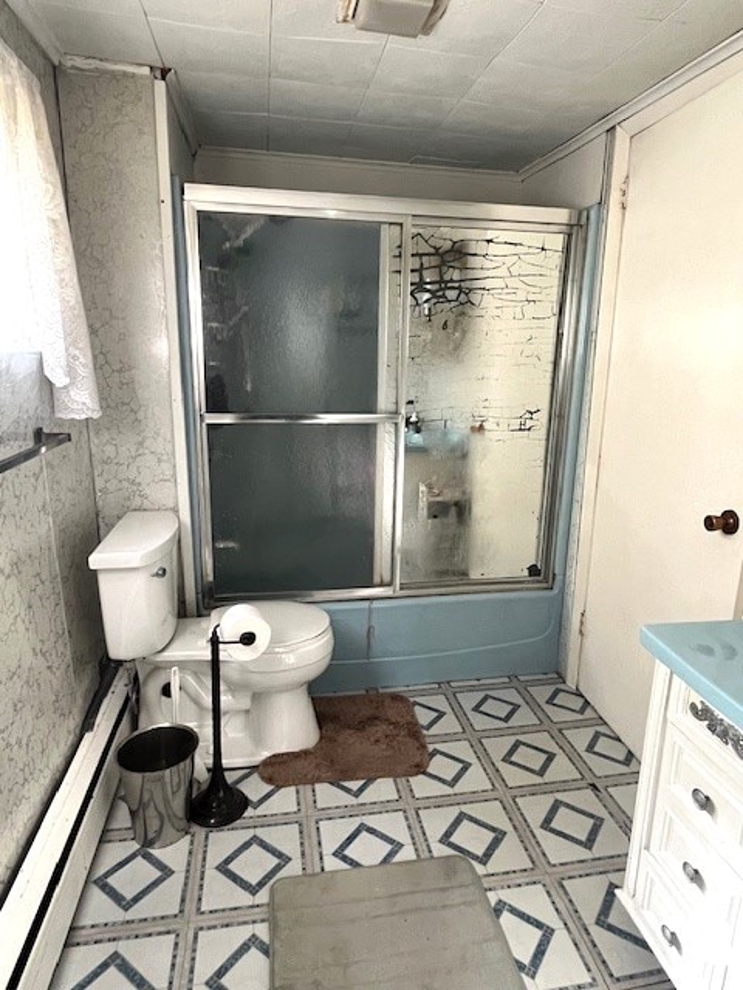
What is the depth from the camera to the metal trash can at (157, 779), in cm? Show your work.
Edges: (157, 726), (157, 849)
True size across the view ~ 33.9 cm
Size in the image = 849 - 726 = 123 px
Focal length ~ 600 px
Distance from the camera = focal length * true size / size in the image = 600 * 33.9 / 123 = 165.4 cm
